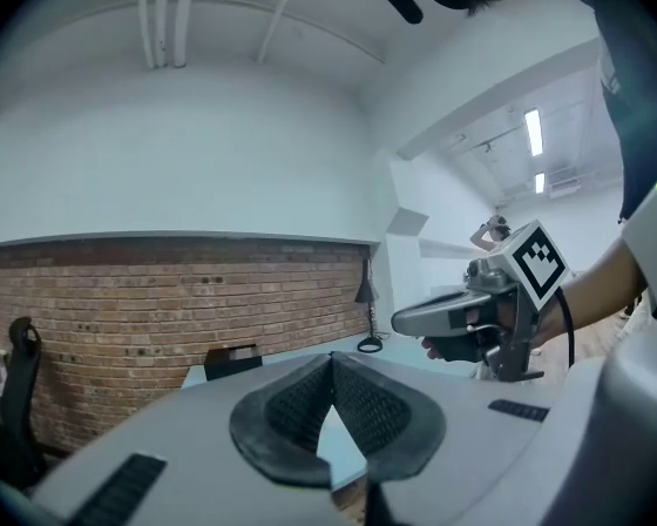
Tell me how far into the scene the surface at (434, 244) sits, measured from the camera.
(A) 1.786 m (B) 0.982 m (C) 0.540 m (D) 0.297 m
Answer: (A) 1.786 m
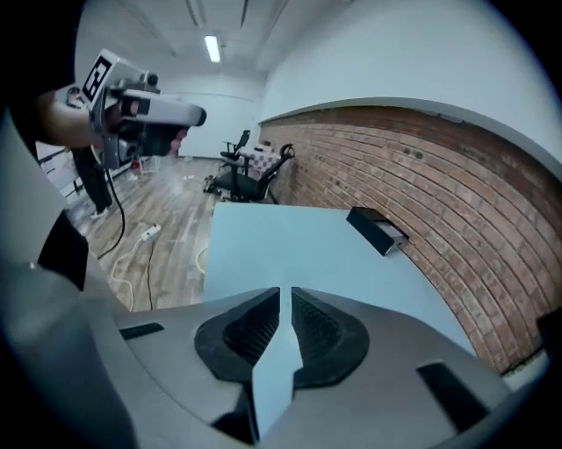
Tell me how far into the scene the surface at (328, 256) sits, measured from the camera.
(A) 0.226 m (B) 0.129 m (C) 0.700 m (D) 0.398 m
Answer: (D) 0.398 m
